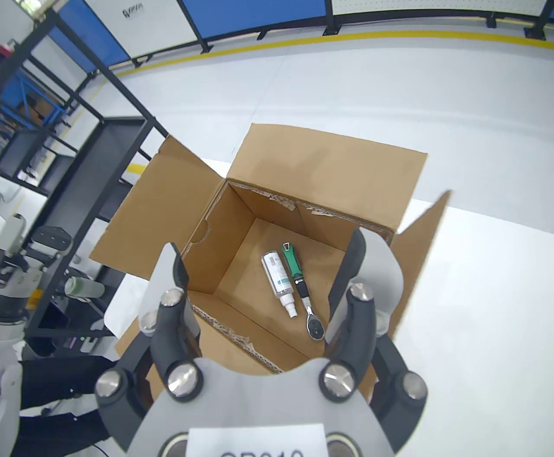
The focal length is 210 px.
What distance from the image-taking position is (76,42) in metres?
0.471

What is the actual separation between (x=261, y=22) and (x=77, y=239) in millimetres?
2562

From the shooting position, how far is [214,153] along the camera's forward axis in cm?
165.8

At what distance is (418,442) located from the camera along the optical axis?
295 millimetres

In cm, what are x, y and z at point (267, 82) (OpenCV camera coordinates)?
(-2.1, -130.1, 180.4)

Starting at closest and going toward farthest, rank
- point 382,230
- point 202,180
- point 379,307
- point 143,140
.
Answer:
point 379,307 < point 382,230 < point 202,180 < point 143,140

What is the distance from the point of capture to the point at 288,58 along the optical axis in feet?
6.068

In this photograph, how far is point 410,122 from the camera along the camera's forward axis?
1.223 m

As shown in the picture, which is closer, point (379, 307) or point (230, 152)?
point (379, 307)

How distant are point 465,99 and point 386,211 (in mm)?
1595

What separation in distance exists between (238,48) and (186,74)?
66.8 centimetres

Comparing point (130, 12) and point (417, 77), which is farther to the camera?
point (130, 12)

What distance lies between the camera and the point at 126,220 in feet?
1.003

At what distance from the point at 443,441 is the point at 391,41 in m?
2.335

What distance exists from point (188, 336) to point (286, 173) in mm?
303

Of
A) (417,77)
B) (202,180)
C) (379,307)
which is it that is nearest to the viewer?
(379,307)

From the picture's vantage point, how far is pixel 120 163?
0.663 m

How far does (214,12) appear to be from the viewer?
78.89 inches

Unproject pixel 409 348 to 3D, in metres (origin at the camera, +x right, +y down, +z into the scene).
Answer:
(0.240, 0.204, 0.346)

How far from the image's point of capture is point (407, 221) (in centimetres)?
41.4

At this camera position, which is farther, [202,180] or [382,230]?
[202,180]

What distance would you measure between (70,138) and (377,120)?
3757mm

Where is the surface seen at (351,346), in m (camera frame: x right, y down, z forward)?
(0.025, 0.036, 0.064)
